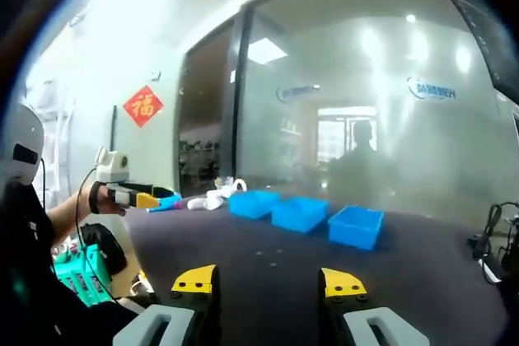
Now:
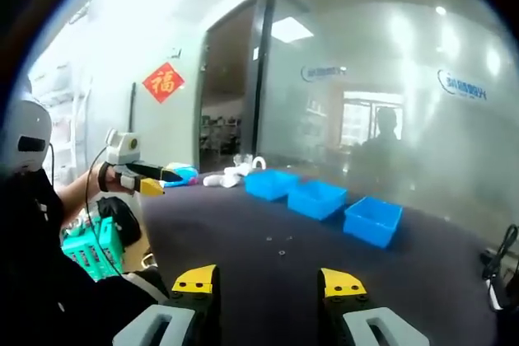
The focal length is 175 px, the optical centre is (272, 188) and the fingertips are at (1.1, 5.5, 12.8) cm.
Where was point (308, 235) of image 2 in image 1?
[296, 247]
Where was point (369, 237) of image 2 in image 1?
[354, 242]
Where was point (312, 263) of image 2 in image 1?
[303, 271]
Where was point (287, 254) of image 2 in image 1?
[278, 266]
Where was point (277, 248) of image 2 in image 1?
[268, 261]
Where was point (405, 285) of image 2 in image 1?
[396, 280]
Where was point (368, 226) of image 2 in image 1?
[352, 232]
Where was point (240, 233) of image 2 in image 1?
[229, 250]
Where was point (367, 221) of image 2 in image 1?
[351, 227]
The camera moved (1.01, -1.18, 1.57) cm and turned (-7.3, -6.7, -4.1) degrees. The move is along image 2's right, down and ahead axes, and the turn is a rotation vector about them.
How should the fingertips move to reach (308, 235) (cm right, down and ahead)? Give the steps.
Same point in image 1: (296, 247)
Lens distortion: small
With the camera's turn undone = (296, 247) rotated by (7.3, 6.7, 4.1) degrees = (313, 226)
Disparity in y = 226 − 235 = -9 px, too small to triangulate
Depth by eye ≈ 34.8 cm
Right of the camera ≈ 7.4 cm
Down from the camera ≈ 9.7 cm
From the fingertips = (right, down, depth) − fingertips = (7.4, 9.7, 34.8) − (1.1, 5.5, 12.8) = (6.3, 4.2, 22.0) cm
Is that point where the fingertips would close? no
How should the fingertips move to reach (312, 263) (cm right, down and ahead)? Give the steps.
Same point in image 1: (303, 271)
Lens distortion: too large to triangulate
Depth by eye ≈ 26.4 cm
Right of the camera ≈ 6.6 cm
Down from the camera ≈ 12.4 cm
From the fingertips = (right, down, depth) − fingertips = (6.6, 12.4, 26.4) − (1.1, 5.5, 12.8) = (5.5, 6.9, 13.6) cm
Is that point where the fingertips would close? no
